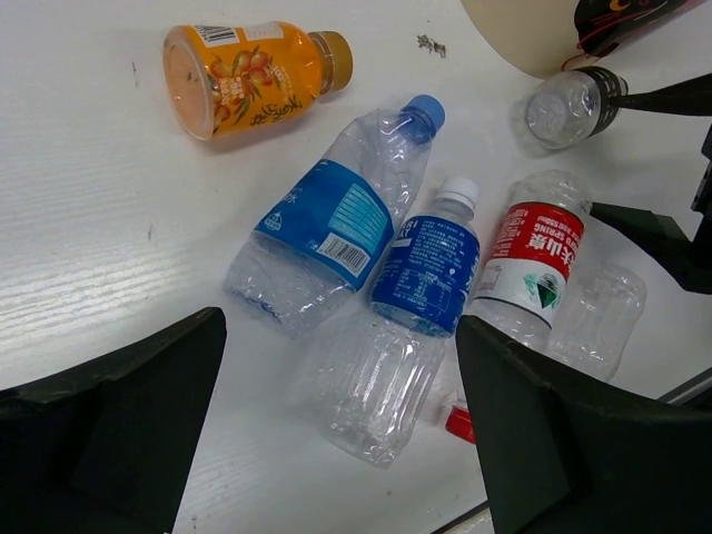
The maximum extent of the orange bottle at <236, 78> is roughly 12.1 cm.
